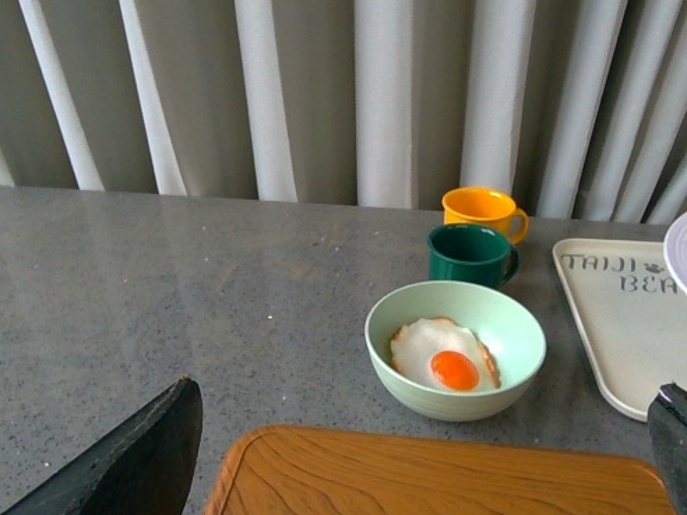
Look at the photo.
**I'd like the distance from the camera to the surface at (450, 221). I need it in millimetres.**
Depth: 568 mm.

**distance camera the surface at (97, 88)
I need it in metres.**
Maybe 0.692 m.

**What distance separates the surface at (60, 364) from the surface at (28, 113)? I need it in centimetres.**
Around 43.5 cm.

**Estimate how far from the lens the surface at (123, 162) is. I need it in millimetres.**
Maybe 753 mm.

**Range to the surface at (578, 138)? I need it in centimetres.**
62.0 cm from the camera.

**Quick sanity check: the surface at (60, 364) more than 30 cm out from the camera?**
yes

